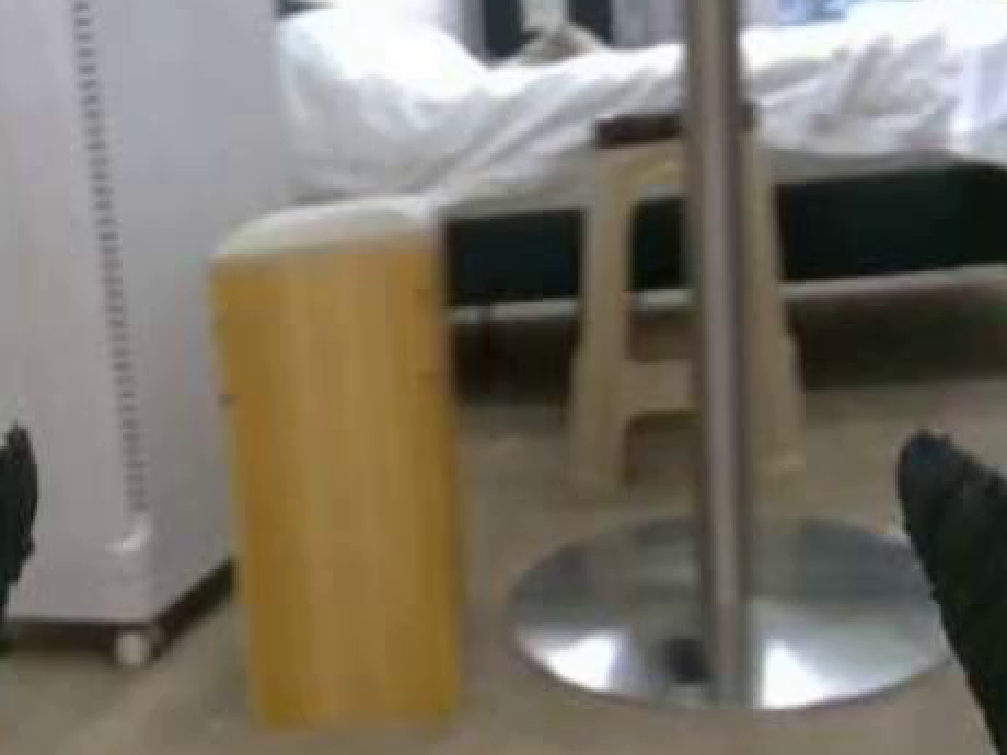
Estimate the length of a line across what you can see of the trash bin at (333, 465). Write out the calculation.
Physical size ≈ 23.7 cm
Edge pixels: (233, 474), (454, 456)
Size in pixels = √((454 - 233)² + (474 - 456)²) = 222 px
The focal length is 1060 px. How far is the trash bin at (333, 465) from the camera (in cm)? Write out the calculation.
Depth = focal length × physical size / size in pixels = 1060 × 23.7 / 222 = 113.2 cm
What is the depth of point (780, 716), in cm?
106.4
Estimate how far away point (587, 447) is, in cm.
182.0
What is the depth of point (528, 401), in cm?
241.6
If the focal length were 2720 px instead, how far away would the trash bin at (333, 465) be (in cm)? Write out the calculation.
Depth = focal length × physical size / size in pixels = 2720 × 23.7 / 222 = 290.4 cm
